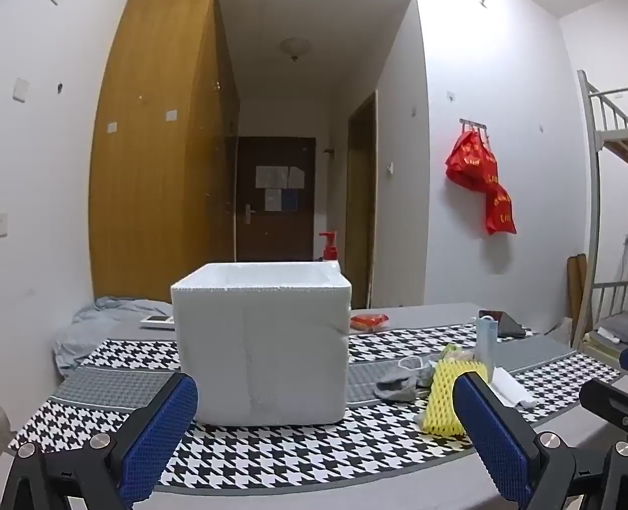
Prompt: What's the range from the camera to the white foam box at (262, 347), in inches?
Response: 11.4 inches.

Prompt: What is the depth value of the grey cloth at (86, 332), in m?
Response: About 1.091 meters.

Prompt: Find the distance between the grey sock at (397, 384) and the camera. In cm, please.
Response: Roughly 38.1 centimeters.

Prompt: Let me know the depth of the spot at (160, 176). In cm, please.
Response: Maybe 143.5 centimeters.

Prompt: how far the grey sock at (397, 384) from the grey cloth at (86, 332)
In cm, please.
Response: 135.9 centimeters

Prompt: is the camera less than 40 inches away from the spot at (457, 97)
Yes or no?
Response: no

